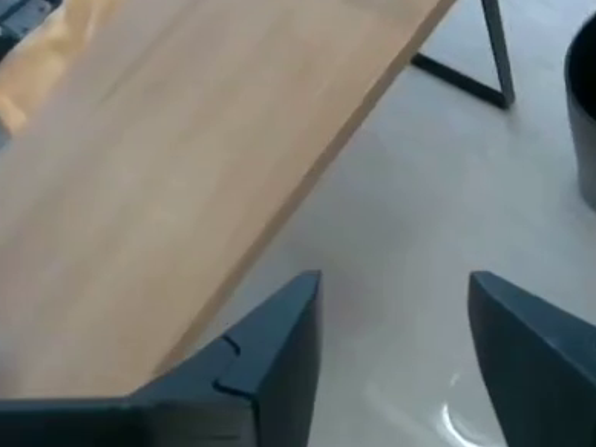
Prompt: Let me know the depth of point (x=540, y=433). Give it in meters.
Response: Estimated at 0.074 m.

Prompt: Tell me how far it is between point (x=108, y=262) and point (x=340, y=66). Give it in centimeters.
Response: Around 15.1 cm.

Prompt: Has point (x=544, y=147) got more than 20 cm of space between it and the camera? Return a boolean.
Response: true

